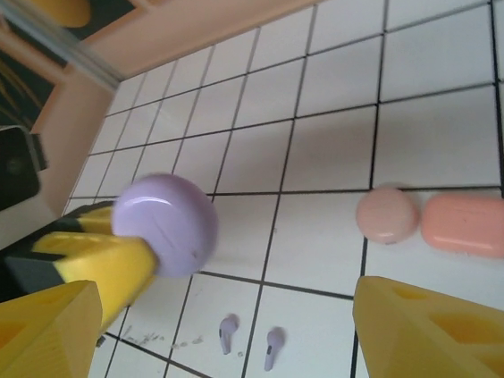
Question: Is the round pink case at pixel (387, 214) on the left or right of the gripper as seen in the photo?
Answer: Right.

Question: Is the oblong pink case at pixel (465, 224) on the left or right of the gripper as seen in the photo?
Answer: Right.

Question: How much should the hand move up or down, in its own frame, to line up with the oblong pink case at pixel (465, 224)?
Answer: Move the gripper 79 mm down.

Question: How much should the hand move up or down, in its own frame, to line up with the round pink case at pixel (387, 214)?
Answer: You'd move 95 mm down.

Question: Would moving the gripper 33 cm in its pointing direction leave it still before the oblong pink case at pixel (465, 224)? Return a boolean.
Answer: false

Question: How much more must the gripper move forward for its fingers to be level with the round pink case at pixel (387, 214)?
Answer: Close to 178 mm.

